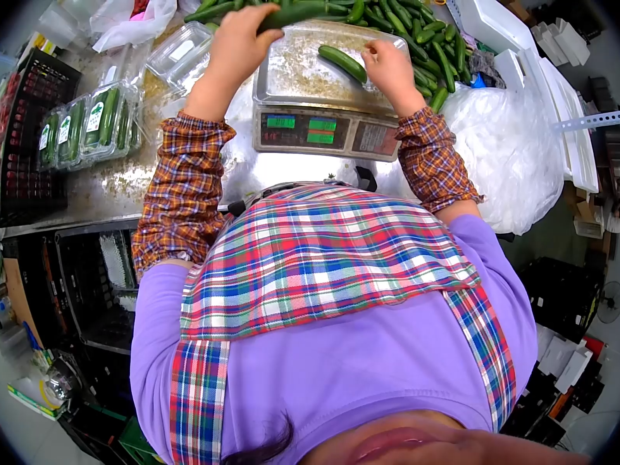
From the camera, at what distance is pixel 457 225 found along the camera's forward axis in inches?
10.34

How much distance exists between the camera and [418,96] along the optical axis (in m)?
0.301

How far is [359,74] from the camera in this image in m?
0.385

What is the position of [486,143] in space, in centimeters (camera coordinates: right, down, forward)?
(40.4, -20.4, 40.4)

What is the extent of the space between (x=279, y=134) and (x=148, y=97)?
0.371 m

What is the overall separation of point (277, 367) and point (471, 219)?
0.293 meters

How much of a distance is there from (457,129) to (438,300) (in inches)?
17.50

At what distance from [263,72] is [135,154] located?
36.3cm

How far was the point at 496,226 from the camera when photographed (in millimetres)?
406

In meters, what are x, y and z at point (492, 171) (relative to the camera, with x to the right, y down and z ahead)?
(0.395, -0.134, 0.389)

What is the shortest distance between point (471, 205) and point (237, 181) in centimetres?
45.5

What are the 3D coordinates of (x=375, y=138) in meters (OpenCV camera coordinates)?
(0.142, -0.204, 0.472)

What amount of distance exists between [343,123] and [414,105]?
0.574 ft

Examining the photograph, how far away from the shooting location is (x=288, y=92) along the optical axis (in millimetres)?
390

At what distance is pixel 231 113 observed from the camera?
1.561 feet

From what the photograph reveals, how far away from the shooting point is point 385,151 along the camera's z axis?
497 millimetres

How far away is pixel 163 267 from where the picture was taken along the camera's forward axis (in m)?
0.213

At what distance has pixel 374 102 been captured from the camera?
416 millimetres
